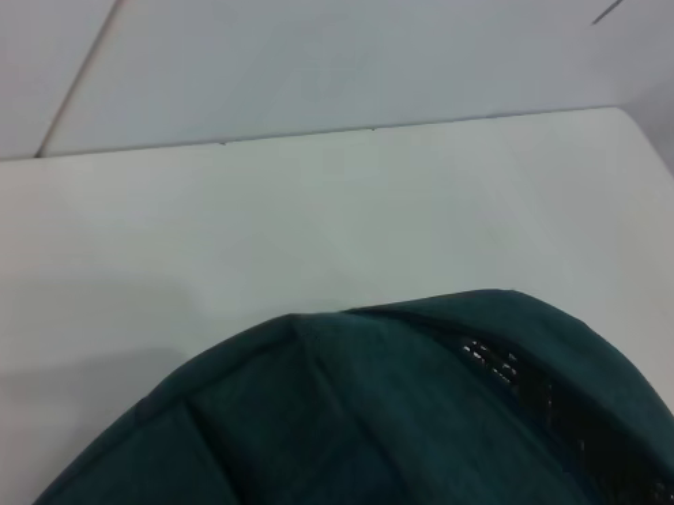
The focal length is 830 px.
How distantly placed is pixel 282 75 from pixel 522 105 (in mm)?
298

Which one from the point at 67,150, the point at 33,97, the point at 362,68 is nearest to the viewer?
the point at 33,97

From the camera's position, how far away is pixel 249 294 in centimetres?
43.0

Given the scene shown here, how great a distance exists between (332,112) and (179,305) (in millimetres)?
176

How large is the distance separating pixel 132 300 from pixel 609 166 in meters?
0.50

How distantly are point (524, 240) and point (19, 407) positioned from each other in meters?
0.39

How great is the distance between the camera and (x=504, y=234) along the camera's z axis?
0.60m

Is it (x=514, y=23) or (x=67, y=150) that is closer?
(x=67, y=150)

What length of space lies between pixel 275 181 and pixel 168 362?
148 mm

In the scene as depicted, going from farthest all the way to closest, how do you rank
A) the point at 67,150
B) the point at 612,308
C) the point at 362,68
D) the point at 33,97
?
the point at 612,308 > the point at 362,68 > the point at 67,150 > the point at 33,97

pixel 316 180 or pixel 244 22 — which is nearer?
pixel 244 22

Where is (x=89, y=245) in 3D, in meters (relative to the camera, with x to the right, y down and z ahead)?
(-0.117, -0.003, 0.387)

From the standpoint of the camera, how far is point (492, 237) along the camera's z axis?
58.8 cm

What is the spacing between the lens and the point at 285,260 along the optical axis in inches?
18.05

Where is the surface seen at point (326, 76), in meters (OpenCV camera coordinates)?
(-0.006, -0.098, 0.468)

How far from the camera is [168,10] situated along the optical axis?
13.54 inches

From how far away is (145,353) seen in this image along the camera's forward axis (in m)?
0.38

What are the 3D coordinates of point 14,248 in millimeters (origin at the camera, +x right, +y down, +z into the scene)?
(-143, -2, 363)

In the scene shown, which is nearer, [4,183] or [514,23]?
[4,183]

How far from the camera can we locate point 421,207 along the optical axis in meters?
0.56

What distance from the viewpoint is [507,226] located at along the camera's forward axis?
60.7 cm

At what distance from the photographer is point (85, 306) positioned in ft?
1.21

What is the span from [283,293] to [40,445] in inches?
6.30
